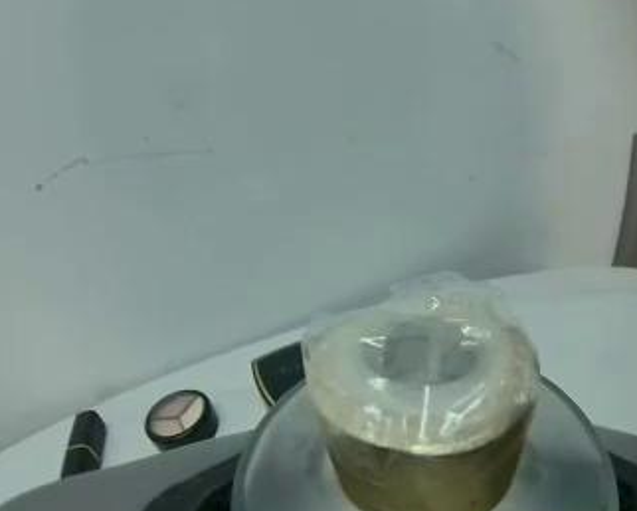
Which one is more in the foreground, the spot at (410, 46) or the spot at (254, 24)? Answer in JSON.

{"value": "spot at (254, 24)"}

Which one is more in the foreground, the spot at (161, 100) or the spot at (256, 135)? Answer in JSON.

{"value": "spot at (161, 100)"}

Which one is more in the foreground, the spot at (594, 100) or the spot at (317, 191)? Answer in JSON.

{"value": "spot at (317, 191)"}

